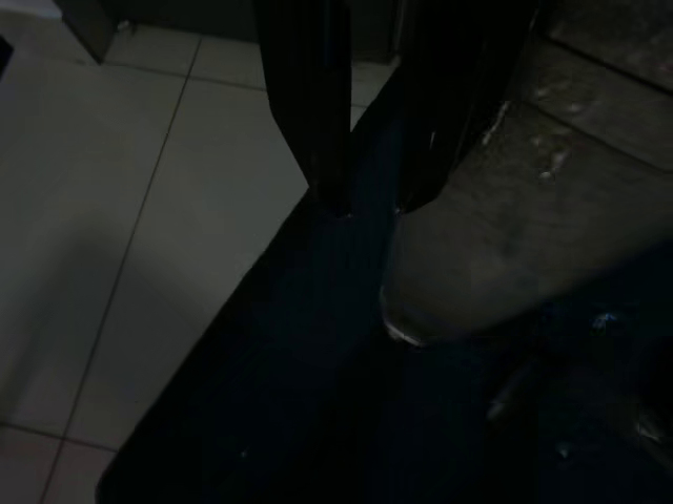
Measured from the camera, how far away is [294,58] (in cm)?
6.6

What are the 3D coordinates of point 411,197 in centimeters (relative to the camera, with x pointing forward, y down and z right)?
(9.6, -1.4, 1.7)

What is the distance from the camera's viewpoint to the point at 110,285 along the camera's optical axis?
63.4cm

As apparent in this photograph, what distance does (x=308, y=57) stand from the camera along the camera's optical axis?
0.064 metres

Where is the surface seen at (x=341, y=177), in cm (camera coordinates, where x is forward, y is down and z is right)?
(8.6, -1.7, 0.1)

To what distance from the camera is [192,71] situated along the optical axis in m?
0.735

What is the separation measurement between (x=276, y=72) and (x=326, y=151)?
0.017 m

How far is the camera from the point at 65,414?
23.29 inches

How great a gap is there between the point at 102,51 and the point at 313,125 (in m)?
0.895

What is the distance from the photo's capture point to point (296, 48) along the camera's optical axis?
0.212 ft

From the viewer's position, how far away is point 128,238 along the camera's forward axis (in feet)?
2.131

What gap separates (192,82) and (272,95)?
2.462 ft

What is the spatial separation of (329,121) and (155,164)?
69.2 cm

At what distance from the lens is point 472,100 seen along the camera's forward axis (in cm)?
7.0

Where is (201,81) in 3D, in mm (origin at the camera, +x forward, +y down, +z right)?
(728, -311, -237)

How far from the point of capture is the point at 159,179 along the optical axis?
2.209 ft
